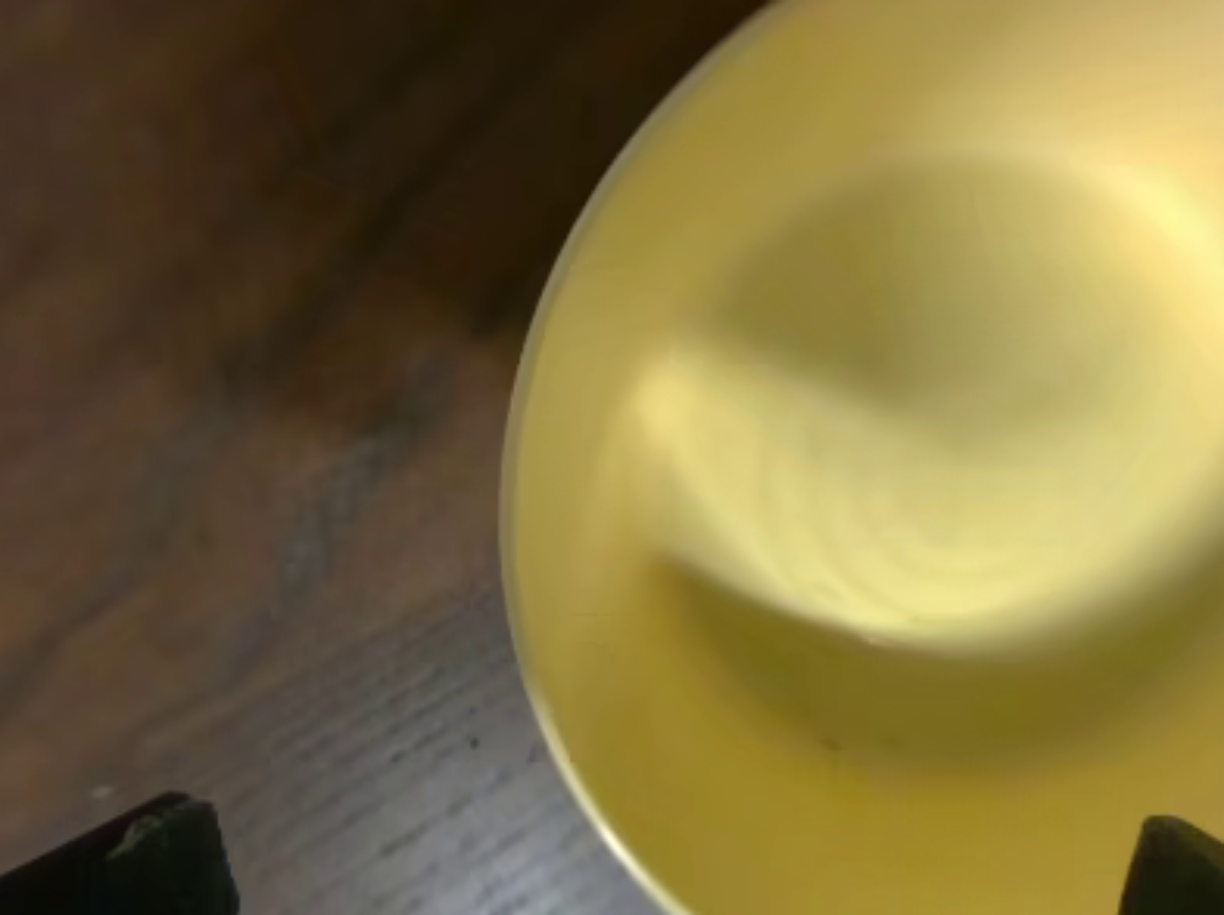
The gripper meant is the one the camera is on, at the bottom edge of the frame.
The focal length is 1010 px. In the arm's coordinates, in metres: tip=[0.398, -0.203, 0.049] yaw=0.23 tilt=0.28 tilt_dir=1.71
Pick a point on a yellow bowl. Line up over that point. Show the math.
Yellow bowl: pixel (1082, 465)
Where the gripper would land: (655, 807)
Offset right in the picture ≈ 0.062 m
Offset up in the picture ≈ 0.036 m
Picture right, in the arm's axes = (cos(yaw), sin(yaw)) = (cos(0.23), sin(0.23)) = (0.974, 0.228)
Picture up, in the arm's axes = (-sin(yaw), cos(yaw)) = (-0.228, 0.974)
Move = offset right × picture right + offset up × picture up = 0.062 × (0.974, 0.228) + 0.036 × (-0.228, 0.974) = (0.052, 0.049) m
New position = tip + move = (0.398, -0.203) + (0.052, 0.049) = (0.450, -0.154) m
Length of the move = √(0.052² + 0.049²) = 0.071 m
Lined up before the move (within 0.02 m)? 0.071 ≥ 0.02, so no
